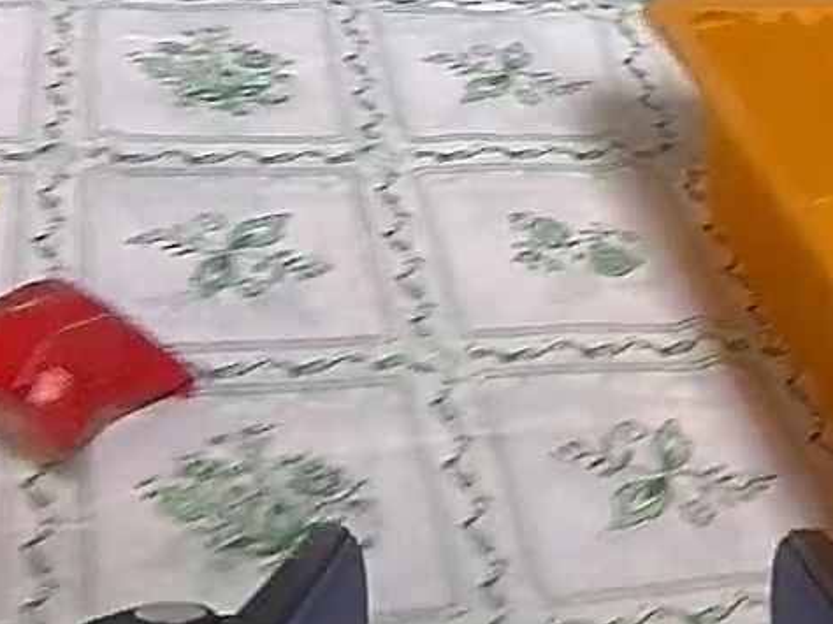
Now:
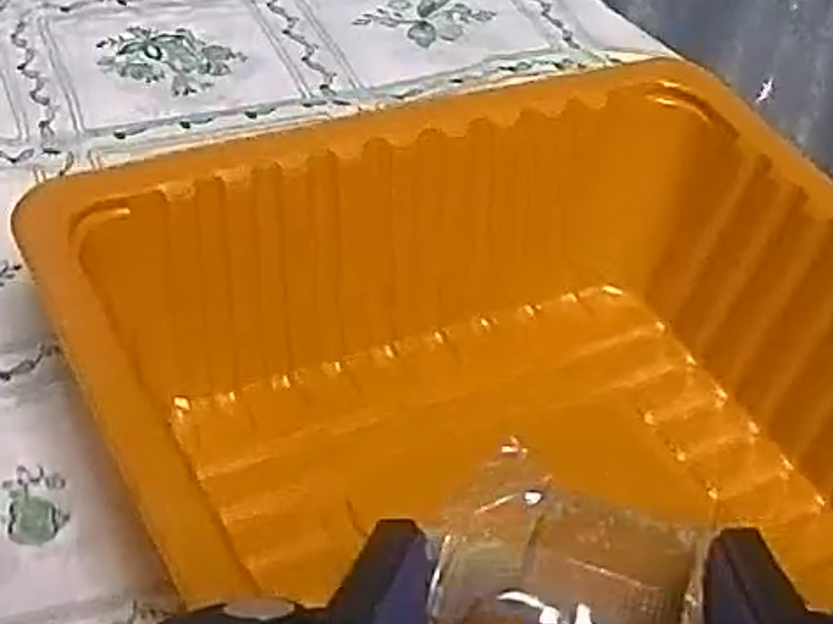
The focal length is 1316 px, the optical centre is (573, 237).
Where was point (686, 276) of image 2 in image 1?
out of view
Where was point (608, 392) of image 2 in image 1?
out of view
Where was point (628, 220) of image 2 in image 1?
out of view
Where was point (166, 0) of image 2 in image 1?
out of view
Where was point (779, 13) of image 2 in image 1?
out of view
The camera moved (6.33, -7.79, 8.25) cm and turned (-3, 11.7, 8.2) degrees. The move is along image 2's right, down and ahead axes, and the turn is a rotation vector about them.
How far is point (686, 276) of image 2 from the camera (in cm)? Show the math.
Match in image 1: out of view, so can't triangulate
Depth by eye ≈ 39.5 cm
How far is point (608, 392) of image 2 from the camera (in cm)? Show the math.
Match in image 1: out of view, so can't triangulate
Depth by eye ≈ 37.6 cm
